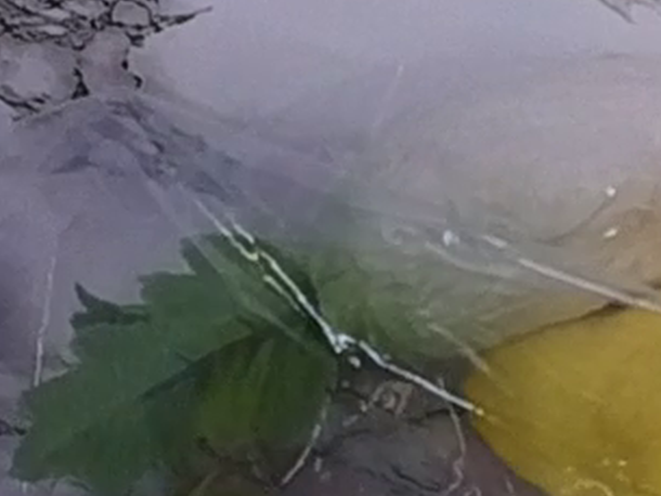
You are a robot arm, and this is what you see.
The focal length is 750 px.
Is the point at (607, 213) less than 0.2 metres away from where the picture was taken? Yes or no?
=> yes
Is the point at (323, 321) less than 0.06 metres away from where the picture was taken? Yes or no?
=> no
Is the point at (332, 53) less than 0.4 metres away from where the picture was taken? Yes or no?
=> yes
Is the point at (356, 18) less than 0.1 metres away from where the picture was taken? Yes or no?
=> no
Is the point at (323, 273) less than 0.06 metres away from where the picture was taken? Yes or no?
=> no
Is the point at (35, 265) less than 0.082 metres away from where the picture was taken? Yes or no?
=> no
